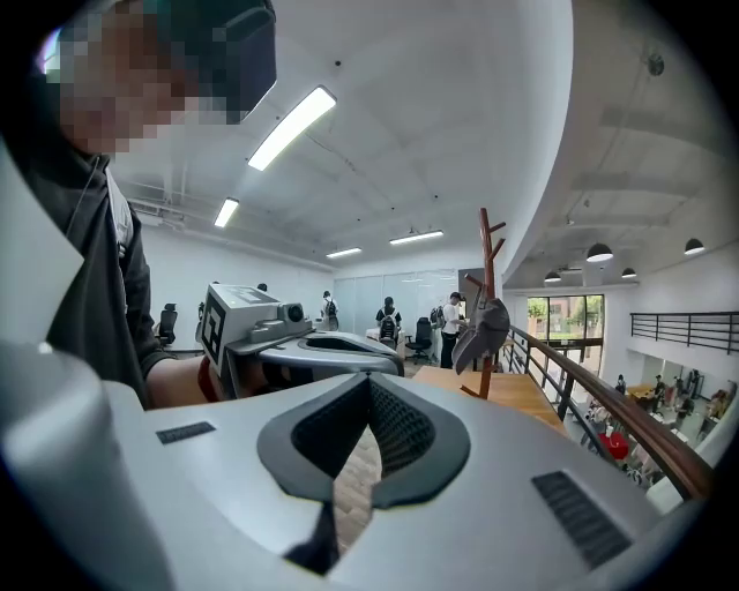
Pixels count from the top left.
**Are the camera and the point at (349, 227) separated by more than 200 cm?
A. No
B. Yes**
B

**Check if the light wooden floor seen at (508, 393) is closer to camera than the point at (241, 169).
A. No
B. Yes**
B

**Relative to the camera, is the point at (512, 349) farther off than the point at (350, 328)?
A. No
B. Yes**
A

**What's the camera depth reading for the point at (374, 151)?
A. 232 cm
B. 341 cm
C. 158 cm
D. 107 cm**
A

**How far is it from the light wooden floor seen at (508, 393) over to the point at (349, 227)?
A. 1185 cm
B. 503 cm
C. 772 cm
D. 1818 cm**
B

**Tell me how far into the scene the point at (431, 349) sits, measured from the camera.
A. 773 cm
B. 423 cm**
B

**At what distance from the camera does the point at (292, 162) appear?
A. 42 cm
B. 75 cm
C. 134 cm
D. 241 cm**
D

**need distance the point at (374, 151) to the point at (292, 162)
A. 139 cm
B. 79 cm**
A

